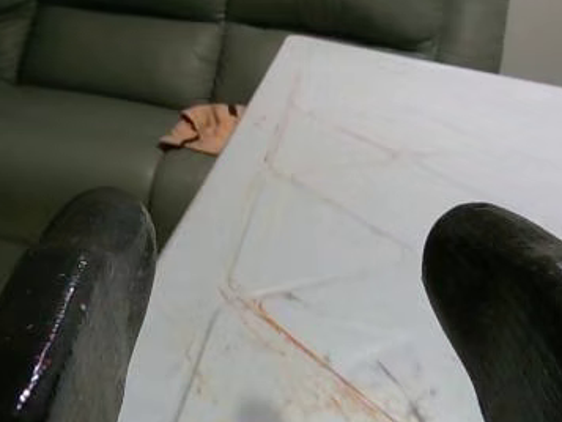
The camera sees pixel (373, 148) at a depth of 0.50 meters.
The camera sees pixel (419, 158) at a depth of 0.49 meters.
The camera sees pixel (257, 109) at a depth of 0.54 meters.
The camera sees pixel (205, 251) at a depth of 0.32 meters.
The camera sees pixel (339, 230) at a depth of 0.36 meters.
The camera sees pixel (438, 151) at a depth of 0.51 meters.
